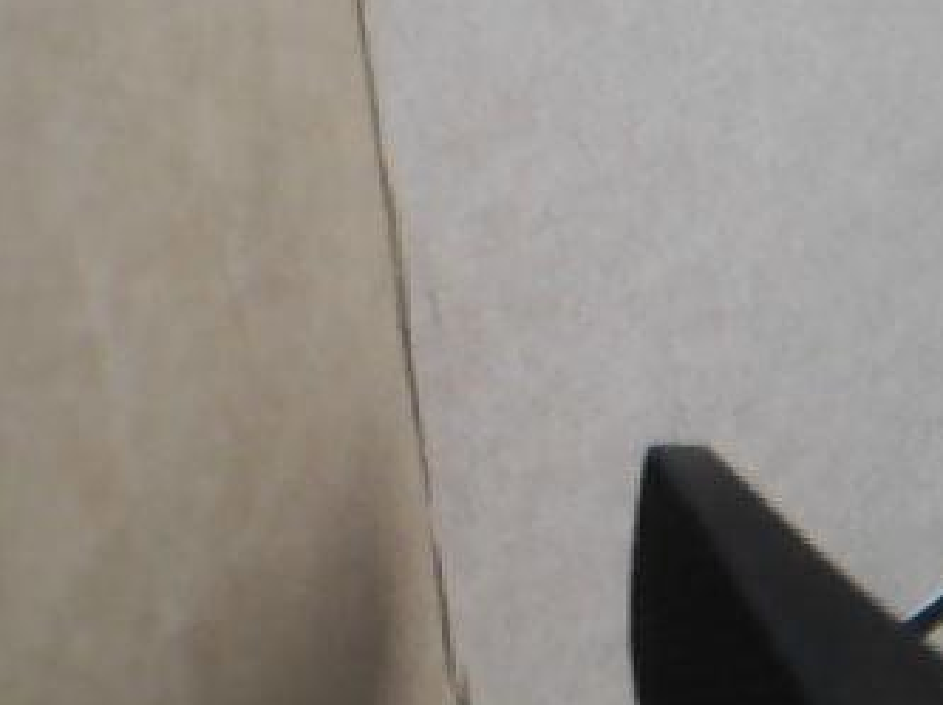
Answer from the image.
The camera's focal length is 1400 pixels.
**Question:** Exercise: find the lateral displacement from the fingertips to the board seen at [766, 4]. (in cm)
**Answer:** Right by 4.5 centimeters

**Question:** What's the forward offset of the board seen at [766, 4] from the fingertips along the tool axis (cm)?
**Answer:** About 6.5 centimeters

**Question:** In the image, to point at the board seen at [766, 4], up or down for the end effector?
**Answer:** Up

